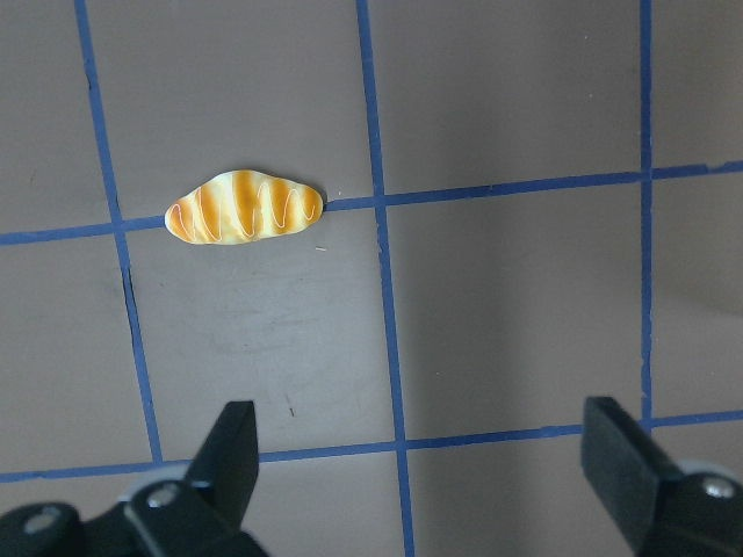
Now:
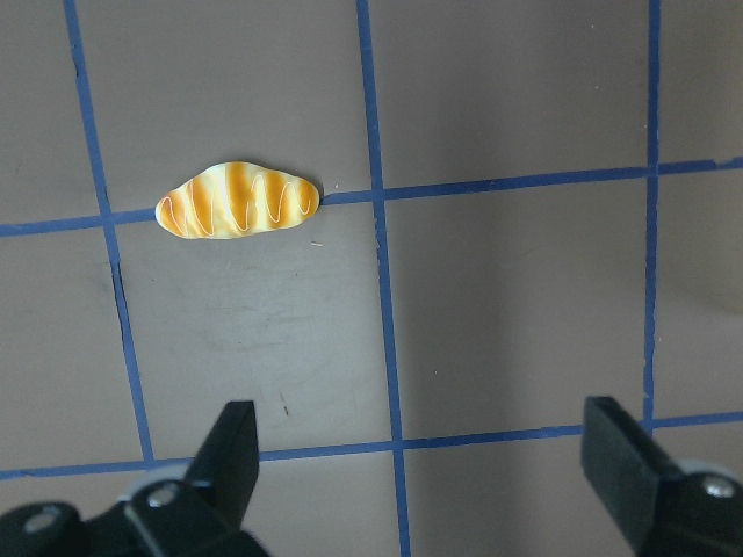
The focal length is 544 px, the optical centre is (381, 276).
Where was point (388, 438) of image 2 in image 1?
[391, 438]
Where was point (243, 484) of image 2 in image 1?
on the gripper
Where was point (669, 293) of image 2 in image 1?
[665, 294]
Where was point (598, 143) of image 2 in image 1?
[593, 149]
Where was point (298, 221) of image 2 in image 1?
[303, 226]
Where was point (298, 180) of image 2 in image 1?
[303, 187]
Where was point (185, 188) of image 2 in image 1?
[193, 196]
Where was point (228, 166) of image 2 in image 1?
[234, 174]
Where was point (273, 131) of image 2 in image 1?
[278, 140]
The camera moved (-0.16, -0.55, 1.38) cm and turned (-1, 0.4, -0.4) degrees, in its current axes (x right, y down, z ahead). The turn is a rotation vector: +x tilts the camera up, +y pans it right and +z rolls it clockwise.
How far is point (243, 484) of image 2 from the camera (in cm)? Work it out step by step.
In image 1: it moves with the camera, so can't triangulate
Estimated depth ≈ 12.7 cm
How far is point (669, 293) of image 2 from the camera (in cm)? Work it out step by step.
In image 1: (665, 294)
Lens distortion: small
Corrected for the turn = (665, 294) rotated by (1, -0.4, 0.4) degrees = (660, 286)
Shift in x = 660 - 669 = -9 px, too small to triangulate
Estimated depth ≈ 49.6 cm
